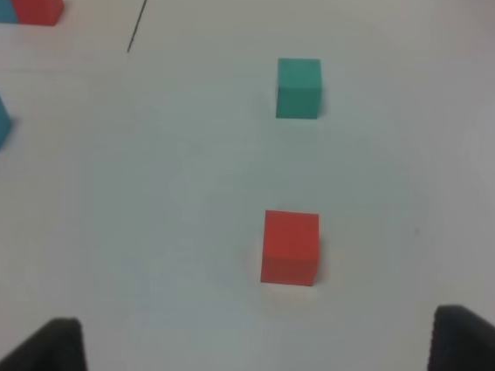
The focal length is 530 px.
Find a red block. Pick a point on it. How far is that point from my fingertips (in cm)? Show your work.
Where the fingertips would meet: at (245, 336), depth ~ 12.0 cm
Red block: at (292, 238), depth ~ 38.1 cm
Ahead = object depth - fingertip depth = 38.1 - 12.0 = 26.1 cm
Right of the fingertips ~ 3.8 cm
Down from the fingertips ~ -0.5 cm
Distance = sqrt(ahead**2 + right**2 + down**2) = sqrt(26.1**2 + 3.8**2 + (-0.5)**2) = 26.4 cm
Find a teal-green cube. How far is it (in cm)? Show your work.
Location: (299, 76)
Edges: (299, 58), (299, 118)
Apparent size = 118 - 58 = 60 px
Real size ~ 5.6 cm
Distance = focal length * real size / apparent size = 530 * 5.6 / 60 = 49.5 cm
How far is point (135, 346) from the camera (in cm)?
37.3
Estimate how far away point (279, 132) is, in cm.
51.1
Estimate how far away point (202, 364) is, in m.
0.366
